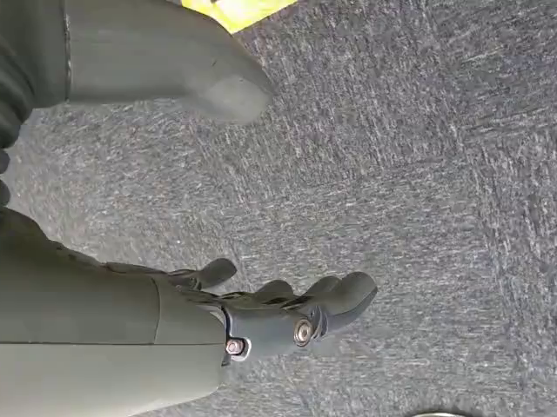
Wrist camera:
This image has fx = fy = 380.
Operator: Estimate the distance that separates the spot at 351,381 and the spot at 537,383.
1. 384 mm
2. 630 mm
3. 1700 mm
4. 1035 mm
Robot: 1
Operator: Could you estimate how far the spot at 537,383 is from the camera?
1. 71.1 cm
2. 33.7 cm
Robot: 1
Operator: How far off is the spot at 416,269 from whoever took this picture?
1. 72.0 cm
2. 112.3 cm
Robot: 1
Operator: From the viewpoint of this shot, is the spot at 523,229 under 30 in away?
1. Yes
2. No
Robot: 1
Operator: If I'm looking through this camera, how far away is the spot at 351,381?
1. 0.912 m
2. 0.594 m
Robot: 1
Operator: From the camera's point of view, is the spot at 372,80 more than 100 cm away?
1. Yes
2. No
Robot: 2
